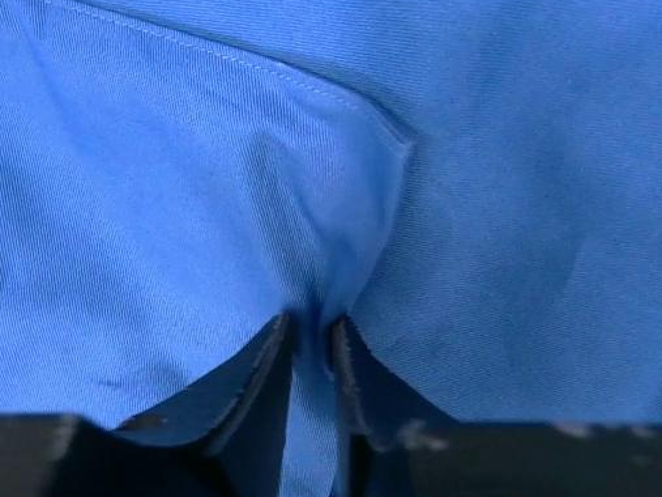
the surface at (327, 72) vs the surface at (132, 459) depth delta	91 millimeters
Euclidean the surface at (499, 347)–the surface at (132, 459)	119 millimeters
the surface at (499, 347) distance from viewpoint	141 millimeters
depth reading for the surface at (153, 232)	147 millimeters
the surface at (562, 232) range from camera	130 millimeters
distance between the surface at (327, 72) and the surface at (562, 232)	72 millimeters
